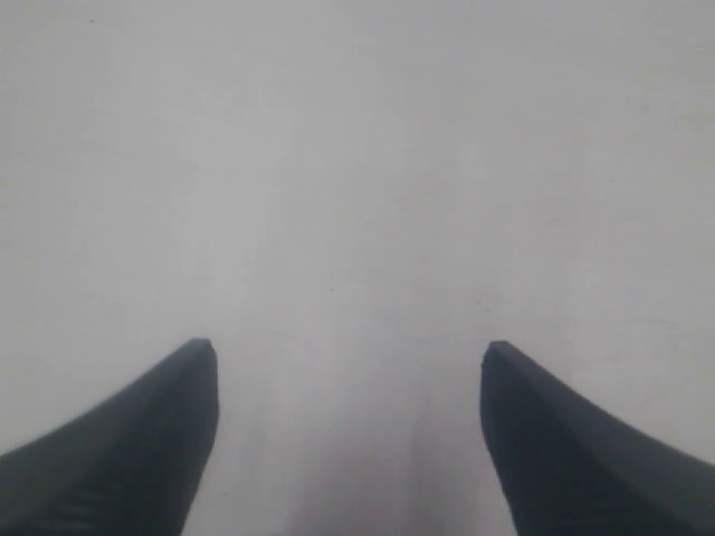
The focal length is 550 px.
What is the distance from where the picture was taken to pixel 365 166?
29.2 cm

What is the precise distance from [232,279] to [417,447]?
4.56 inches

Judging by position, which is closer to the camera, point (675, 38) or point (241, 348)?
point (241, 348)

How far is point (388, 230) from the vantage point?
281mm

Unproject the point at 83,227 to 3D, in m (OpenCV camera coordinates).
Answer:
(-0.134, -0.008, 0.272)

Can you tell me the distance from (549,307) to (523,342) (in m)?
0.023

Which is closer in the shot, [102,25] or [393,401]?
[393,401]

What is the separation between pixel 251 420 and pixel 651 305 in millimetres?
201

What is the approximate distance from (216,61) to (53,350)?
17.1cm

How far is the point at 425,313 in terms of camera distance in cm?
26.7

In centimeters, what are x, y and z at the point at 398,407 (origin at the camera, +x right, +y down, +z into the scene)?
(2.0, 7.5, 25.2)

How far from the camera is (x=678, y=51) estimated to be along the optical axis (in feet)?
1.088

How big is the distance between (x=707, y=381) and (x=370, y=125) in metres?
0.209

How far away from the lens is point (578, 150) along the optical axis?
0.997 ft

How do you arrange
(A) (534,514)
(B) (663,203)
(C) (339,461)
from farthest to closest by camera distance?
(B) (663,203)
(C) (339,461)
(A) (534,514)

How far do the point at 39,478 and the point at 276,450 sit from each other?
190 millimetres

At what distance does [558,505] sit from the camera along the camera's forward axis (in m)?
0.083

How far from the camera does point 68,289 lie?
261 mm

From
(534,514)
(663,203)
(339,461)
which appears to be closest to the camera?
(534,514)

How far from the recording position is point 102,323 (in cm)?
25.7

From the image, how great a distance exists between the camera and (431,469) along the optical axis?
0.244 metres

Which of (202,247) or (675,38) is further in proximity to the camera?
(675,38)

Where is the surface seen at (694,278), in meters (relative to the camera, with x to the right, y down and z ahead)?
(0.172, 0.018, 0.282)
